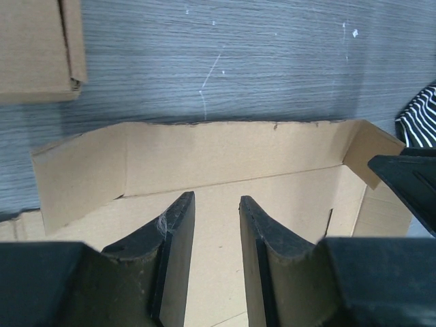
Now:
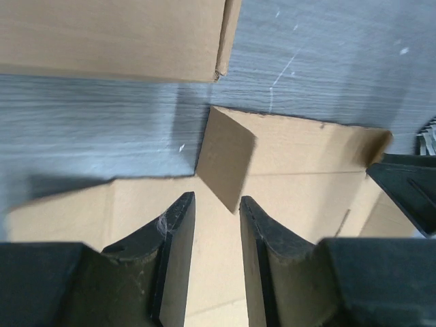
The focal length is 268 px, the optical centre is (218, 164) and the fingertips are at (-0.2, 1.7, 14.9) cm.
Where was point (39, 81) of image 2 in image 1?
out of view
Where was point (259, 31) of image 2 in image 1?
[170, 32]
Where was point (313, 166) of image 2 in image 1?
[273, 168]
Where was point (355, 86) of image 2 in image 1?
[306, 77]
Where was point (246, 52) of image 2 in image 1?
[160, 57]
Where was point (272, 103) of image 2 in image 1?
[206, 107]
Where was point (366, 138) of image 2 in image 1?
[336, 131]
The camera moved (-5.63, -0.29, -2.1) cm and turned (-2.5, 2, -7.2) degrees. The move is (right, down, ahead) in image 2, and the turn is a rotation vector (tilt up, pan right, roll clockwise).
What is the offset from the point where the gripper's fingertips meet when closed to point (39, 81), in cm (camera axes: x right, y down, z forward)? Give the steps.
Match in image 1: out of view, so can't triangulate
Estimated depth ~ 14.2 cm
Right of the camera ~ -9.6 cm
Down from the camera ~ -4.5 cm
Offset = (right, down, depth) - fingertips = (-9.6, -4.5, 14.2) - (-0.2, 1.7, 14.9) = (-9.4, -6.2, -0.7) cm
Between the fingers? no
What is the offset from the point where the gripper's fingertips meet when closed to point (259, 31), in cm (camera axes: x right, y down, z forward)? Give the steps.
Match in image 1: (170, 32)
Lens distortion: small
Corrected for the turn = (170, 32) rotated by (2.5, -2, 7.2) degrees = (177, 11)
Disparity in x = 177 - 259 = -82 px
Pixels from centre = 177 - 218 = -41 px
Depth = (focal length * move right - pixels from centre * move ahead) / disparity = (268 * (-5.63) - (-41) * (-2.1)) / (-82) = (-1508.84 - 86.1) / (-82) = -1594.94 / (-82) = 19.5 cm
Right of the camera = (x - centre x) * depth / focal length = (259 - 218) * 19.5 / 268 = 3.0 cm
Down from the camera = (y - centre y) * depth / focal length = (31 - 164) * 19.5 / 268 = -9.7 cm
Offset = (right, down, depth) - fingertips = (3.0, -9.7, 19.5) - (-0.2, 1.7, 14.9) = (3.2, -11.4, 4.6) cm
Between the fingers? no
